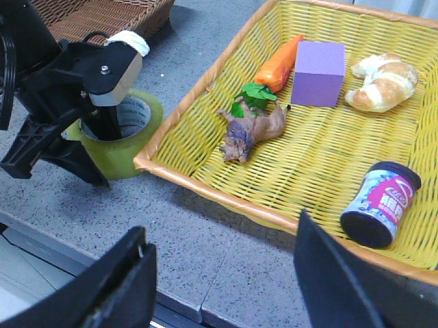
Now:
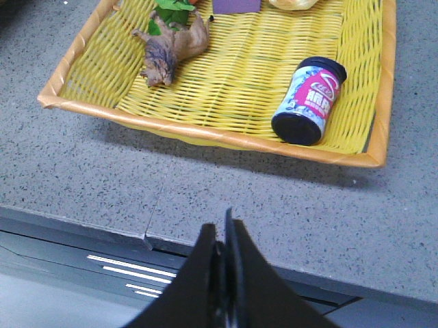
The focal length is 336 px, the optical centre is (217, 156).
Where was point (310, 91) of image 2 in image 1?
[384, 195]
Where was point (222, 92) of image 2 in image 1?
[292, 177]
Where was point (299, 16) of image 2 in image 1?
[373, 117]
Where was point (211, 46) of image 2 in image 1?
[285, 132]
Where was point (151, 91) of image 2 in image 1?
[225, 165]
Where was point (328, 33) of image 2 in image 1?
[401, 138]
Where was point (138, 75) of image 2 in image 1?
[216, 149]
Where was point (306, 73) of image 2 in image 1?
[381, 176]
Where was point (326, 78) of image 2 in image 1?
[401, 185]
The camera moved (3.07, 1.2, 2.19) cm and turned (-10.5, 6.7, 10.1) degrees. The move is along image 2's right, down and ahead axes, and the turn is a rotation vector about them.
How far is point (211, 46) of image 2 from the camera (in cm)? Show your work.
In image 1: (285, 132)
Lens distortion: small
Without the rotation = (285, 132) rotated by (10.5, -6.7, -10.1) degrees = (236, 61)
Shift in x = 236 − 211 = 25 px
Pixels from centre = 236 − 217 = 19 px
Depth = (focal length × move right − pixels from centre × move ahead) ÷ shift = (336 × 3.07 − 19 × 2.19) ÷ 25 = (1031.52 − 41.61) ÷ 25 = 989.91 ÷ 25 = 39.6 cm
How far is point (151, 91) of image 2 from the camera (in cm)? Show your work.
In image 1: (225, 165)
Lens distortion: small
Without the rotation = (225, 165) rotated by (10.5, -6.7, -10.1) degrees = (182, 105)
Shift in x = 182 − 151 = 31 px
Pixels from centre = 182 − 217 = -35 px
Depth = (focal length × move right − pixels from centre × move ahead) ÷ shift = (336 × 3.07 − (-35) × 2.19) ÷ 31 = (1031.52 − (-76.65)) ÷ 31 = 1108.17 ÷ 31 = 35.7 cm
